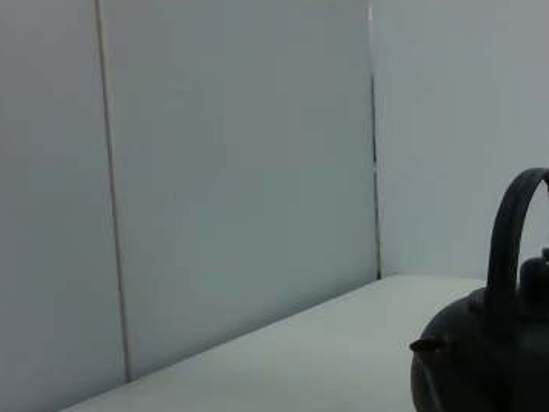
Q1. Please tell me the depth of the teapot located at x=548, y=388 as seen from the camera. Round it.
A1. The depth is 0.44 meters.

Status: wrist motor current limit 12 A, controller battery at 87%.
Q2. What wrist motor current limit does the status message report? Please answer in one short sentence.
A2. The reported wrist motor current limit is 12 A.

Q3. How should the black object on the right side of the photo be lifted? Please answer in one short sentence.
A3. It should be lifted gently by its arched handle and kept level.

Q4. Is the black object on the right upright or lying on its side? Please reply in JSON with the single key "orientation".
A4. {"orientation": "upright"}

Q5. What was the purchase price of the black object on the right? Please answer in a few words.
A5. The photo cannot show this.

